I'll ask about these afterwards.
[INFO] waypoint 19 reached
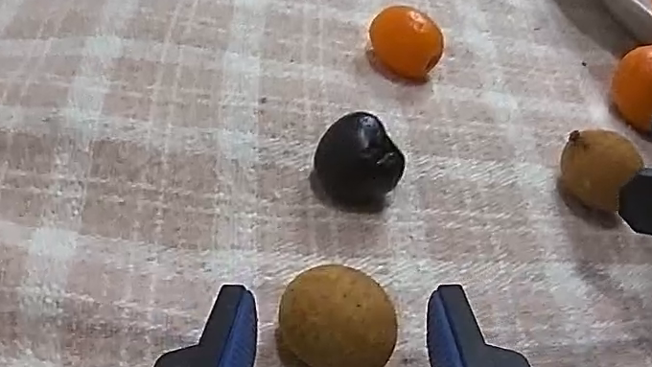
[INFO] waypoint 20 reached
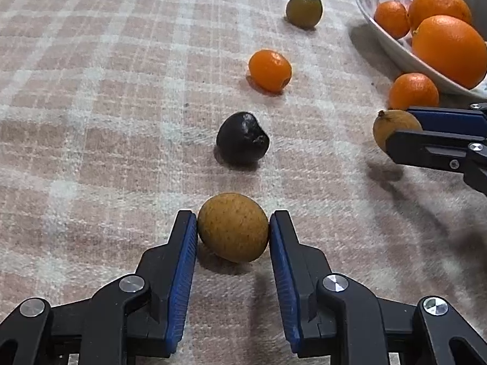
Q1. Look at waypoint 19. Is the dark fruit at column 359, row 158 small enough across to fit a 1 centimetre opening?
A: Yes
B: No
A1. B

